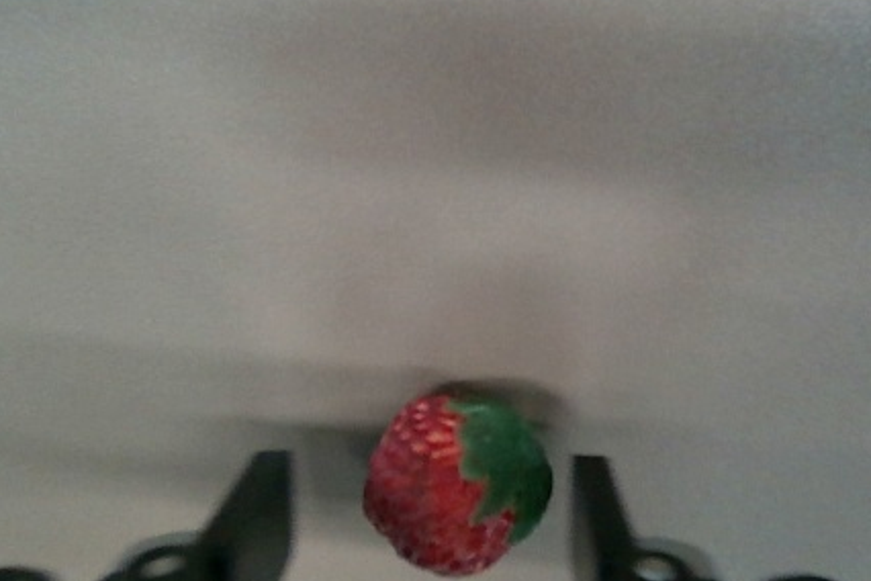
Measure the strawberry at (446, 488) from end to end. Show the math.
Physical size ≈ 3.2 cm
Endpoints: (392, 543), (518, 417)
Apparent size = √((518 − 392)² + (543 − 417)²) = 178 px
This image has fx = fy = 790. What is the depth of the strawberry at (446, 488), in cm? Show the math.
Distance from the camera = focal length × physical size ÷ apparent size = 790 × 3.2 ÷ 178 = 14.2 cm
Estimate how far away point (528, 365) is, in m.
0.153
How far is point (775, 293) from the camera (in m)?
0.148
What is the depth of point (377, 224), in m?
0.144
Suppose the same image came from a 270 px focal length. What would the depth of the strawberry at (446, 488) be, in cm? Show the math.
Distance from the camera = focal length × physical size ÷ apparent size = 270 × 3.2 ÷ 178 = 4.9 cm
